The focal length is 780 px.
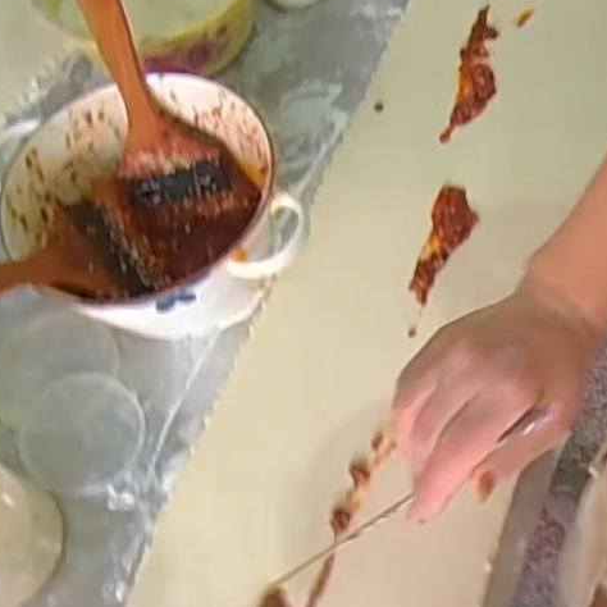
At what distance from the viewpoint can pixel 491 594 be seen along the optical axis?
488mm

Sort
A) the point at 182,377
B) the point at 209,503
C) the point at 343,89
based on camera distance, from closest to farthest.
1. the point at 209,503
2. the point at 182,377
3. the point at 343,89

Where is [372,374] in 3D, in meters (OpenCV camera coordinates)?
(0.051, 0.052, 0.569)

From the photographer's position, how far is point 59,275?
55.5cm

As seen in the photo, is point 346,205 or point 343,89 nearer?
point 346,205

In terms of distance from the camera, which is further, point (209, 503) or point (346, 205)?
point (346, 205)

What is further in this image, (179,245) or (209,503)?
(179,245)

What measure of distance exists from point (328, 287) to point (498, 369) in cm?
24.6

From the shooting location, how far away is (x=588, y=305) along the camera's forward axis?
388 mm

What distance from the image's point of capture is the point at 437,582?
49.4cm

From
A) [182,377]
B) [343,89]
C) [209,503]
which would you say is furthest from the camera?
[343,89]

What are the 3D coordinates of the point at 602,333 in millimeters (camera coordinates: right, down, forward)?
(153, 15, 384)

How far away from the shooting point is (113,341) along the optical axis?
62.6 cm

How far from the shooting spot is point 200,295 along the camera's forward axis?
54.4 cm

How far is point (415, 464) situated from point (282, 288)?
0.792ft

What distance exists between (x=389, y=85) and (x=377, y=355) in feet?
0.85

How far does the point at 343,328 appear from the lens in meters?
0.58

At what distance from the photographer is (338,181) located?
643mm

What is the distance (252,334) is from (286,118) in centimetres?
21.6

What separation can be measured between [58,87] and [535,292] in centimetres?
54.2

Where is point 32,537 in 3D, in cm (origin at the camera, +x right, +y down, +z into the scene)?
(-17.3, 15.1, 52.4)

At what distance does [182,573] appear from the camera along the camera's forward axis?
529mm

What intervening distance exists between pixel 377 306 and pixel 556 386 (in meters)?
0.23
